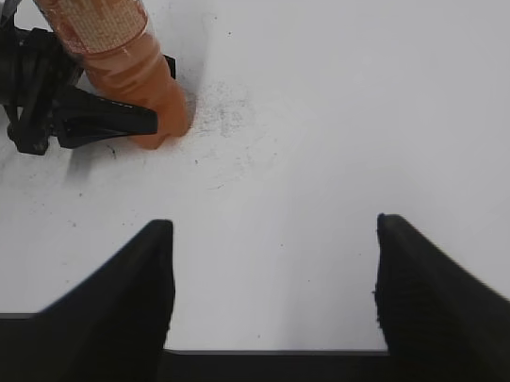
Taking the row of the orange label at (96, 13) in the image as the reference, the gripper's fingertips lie below it.
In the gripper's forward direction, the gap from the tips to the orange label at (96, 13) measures 18.6 centimeters.
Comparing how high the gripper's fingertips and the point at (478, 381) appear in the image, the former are higher.
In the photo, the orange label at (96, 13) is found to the left of the gripper.
